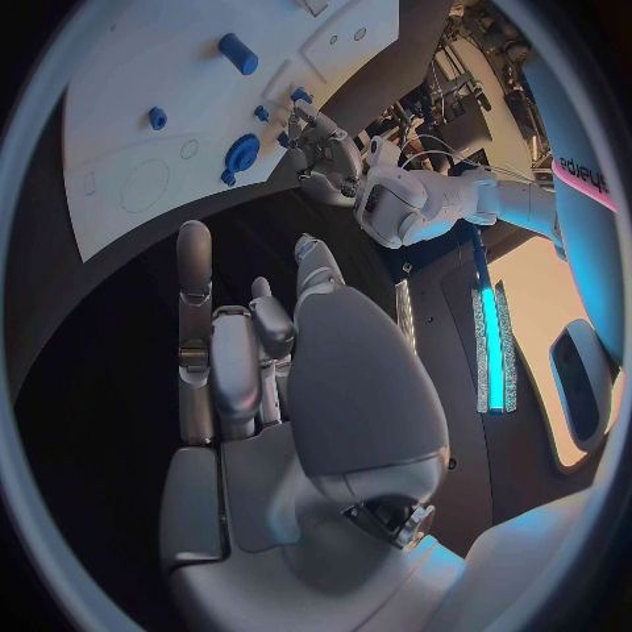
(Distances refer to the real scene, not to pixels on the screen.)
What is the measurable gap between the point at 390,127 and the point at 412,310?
1.643 meters

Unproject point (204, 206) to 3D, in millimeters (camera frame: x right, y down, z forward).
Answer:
(-210, -173, 285)

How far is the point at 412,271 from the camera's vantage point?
2.438 metres

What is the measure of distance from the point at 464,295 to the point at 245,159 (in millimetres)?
2162

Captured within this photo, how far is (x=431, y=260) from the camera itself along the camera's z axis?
2.246 m

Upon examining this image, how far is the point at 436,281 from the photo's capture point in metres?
1.952

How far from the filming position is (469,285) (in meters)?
1.504

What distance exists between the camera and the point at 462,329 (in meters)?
1.309

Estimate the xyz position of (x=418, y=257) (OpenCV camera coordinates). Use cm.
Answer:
(161.1, -71.1, 234.1)

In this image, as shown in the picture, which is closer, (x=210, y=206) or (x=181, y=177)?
(x=181, y=177)

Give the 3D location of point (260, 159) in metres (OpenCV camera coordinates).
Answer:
(-0.104, -0.253, 0.296)

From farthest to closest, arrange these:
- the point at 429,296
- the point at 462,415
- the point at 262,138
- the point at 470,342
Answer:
the point at 429,296, the point at 470,342, the point at 462,415, the point at 262,138

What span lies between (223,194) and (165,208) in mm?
146

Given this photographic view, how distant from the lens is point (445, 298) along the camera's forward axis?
66.09 inches

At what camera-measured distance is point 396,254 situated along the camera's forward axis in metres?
2.464

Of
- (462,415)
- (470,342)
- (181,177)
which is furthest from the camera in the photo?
(470,342)

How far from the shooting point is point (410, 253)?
237.5 cm

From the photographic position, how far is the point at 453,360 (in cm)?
123.2

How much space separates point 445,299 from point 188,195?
7.396ft

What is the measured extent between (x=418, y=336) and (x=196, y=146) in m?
2.030

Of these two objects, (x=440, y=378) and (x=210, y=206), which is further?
(x=440, y=378)

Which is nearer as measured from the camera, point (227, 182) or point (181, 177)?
point (181, 177)

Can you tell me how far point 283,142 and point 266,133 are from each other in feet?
0.148
